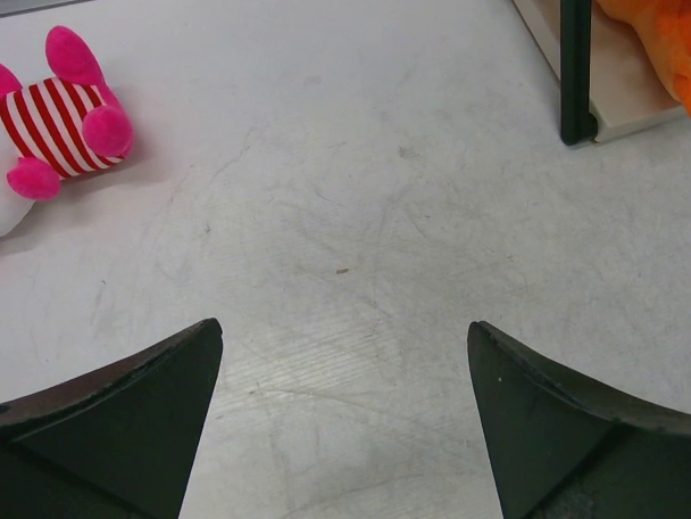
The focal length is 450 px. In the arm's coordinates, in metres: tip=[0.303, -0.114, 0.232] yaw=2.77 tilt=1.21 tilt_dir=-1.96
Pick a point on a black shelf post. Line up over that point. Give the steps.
Black shelf post: at (580, 125)
Spot straight below the gripper: (347, 386)
Error right in the image ≈ 0.206 m
Error up in the image ≈ 0.231 m
Image right, in the arm's axes = (cos(yaw), sin(yaw)) = (cos(2.77), sin(2.77)) = (-0.932, 0.363)
Image up, in the arm's axes = (-sin(yaw), cos(yaw)) = (-0.363, -0.932)
Move = error right × image right + error up × image up = 0.206 × (-0.932, 0.363) + 0.231 × (-0.363, -0.932) = (-0.276, -0.141) m
Target = tip + move = (0.303, -0.114) + (-0.276, -0.141) = (0.027, -0.255) m
Distance to move = √((-0.276)² + (-0.141)²) = 0.310 m
Lined up before moving (within 0.02 m)? 0.310 ≥ 0.02, so no
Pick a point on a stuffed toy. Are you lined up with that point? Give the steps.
Stuffed toy: at (66, 124)
Spot straight below the gripper: (347, 386)
Error right in the image ≈ -0.224 m
Error up in the image ≈ 0.189 m
Image right, in the arm's axes = (cos(yaw), sin(yaw)) = (cos(2.77), sin(2.77)) = (-0.932, 0.363)
Image up, in the arm's axes = (-sin(yaw), cos(yaw)) = (-0.363, -0.932)
Move = error right × image right + error up × image up = -0.224 × (-0.932, 0.363) + 0.189 × (-0.363, -0.932) = (0.140, -0.257) m
Target = tip + move = (0.303, -0.114) + (0.140, -0.257) = (0.443, -0.371) m
Distance to move = √(0.140² + (-0.257)²) = 0.293 m
Lined up (within 0.02 m)? 0.293 ≥ 0.02, so no
